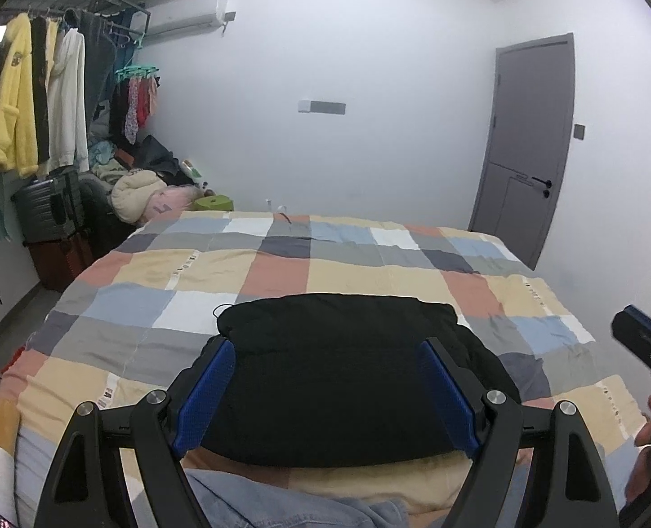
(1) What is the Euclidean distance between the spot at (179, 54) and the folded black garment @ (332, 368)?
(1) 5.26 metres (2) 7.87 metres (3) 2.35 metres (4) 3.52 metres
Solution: 3
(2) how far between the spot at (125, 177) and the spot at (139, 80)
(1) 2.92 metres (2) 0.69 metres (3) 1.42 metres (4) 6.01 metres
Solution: 2
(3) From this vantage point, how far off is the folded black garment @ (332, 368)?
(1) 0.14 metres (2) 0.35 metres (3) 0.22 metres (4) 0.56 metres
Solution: 2
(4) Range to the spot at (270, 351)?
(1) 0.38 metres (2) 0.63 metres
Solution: 1
